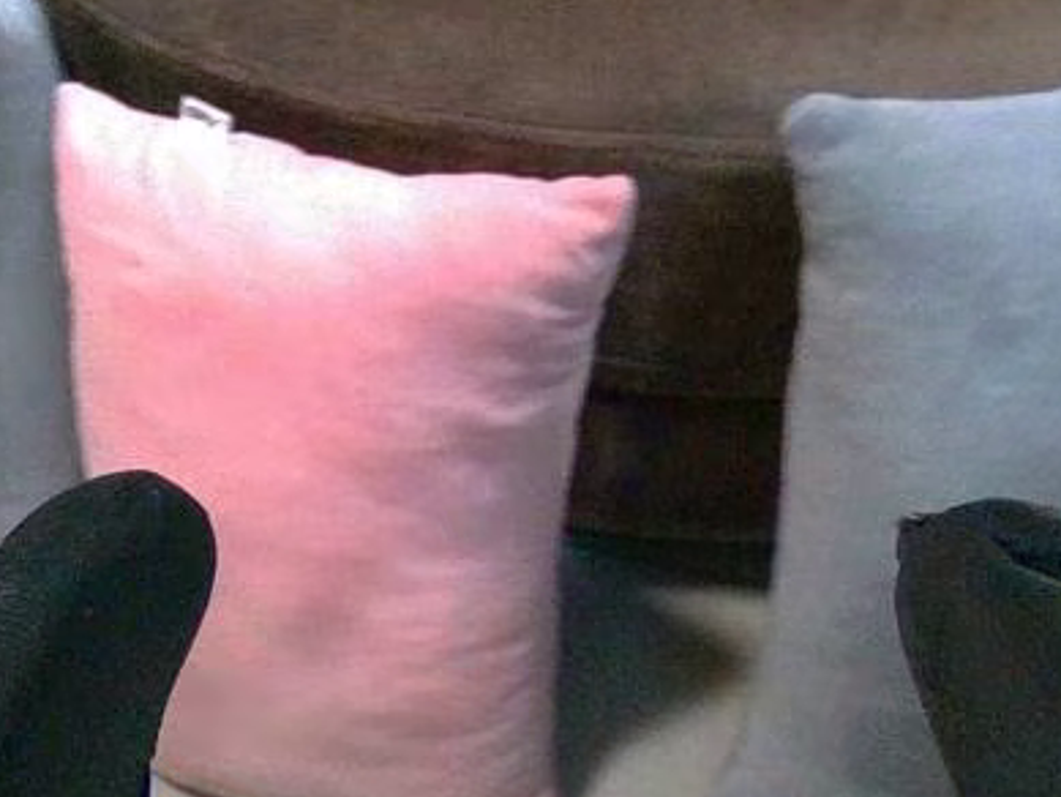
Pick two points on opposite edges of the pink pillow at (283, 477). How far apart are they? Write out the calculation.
Actual size ≈ 22.4 cm
Edges: (89, 459), (562, 504)
Size in the image = √((562 - 89)² + (504 - 459)²) = 475 px
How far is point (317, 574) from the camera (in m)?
0.497
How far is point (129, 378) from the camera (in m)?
0.489
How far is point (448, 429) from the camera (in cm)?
44.9
